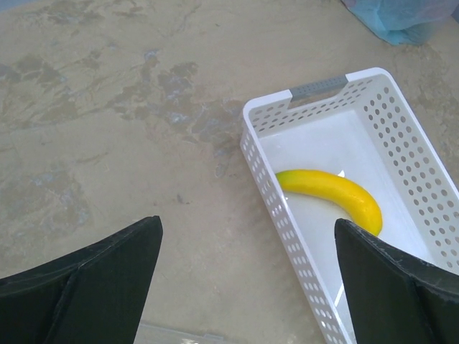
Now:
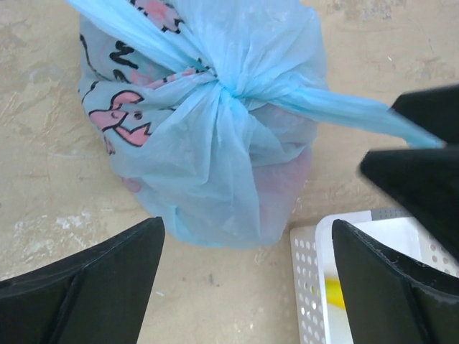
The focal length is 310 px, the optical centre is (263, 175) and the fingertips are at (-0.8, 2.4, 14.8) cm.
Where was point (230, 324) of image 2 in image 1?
[208, 233]
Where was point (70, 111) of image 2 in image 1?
[21, 95]
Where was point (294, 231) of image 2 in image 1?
[241, 140]
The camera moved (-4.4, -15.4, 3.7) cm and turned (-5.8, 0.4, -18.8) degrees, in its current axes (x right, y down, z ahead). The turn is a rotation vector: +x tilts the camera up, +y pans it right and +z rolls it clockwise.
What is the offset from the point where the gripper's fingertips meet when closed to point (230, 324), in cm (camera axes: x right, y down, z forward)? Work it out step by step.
Match in image 1: (208, 233)
Lens distortion: small
With the camera's turn undone = (208, 233) rotated by (5.8, -0.4, 18.8) degrees = (196, 181)
Disparity in y = 181 - 324 = -143 px
Pixels from centre = 181 - 175 = 6 px
Depth = (focal length * move down - pixels from centre * move ahead) / disparity = (310 * (-15.4) - 6 * 3.7) / (-143) = (-4774 - 22.2) / (-143) = -4796.2 / (-143) = 33.5 cm
Right of the camera: about -3.6 cm
Down from the camera: about 16.3 cm
Offset = (right, down, depth) - fingertips = (-3.6, 16.3, 33.5) - (-0.8, 2.4, 14.8) = (-2.8, 13.9, 18.7) cm
Between the fingers? no
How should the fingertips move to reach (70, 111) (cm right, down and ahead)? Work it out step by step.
Match in image 1: (21, 95)
Lens distortion: small
With the camera's turn undone = (21, 95) rotated by (5.8, -0.4, 18.8) degrees = (52, -19)
Disparity in y = -19 - 111 = -130 px
Pixels from centre = -19 - 175 = -194 px
Depth = (focal length * move down - pixels from centre * move ahead) / disparity = (310 * (-15.4) - (-194) * 3.7) / (-130) = (-4774 - (-717.8)) / (-130) = -4056.2 / (-130) = 31.2 cm
Right of the camera: about -19.7 cm
Down from the camera: about -6.5 cm
Offset = (right, down, depth) - fingertips = (-19.7, -6.5, 31.2) - (-0.8, 2.4, 14.8) = (-18.9, -8.9, 16.4) cm
Between the fingers? no
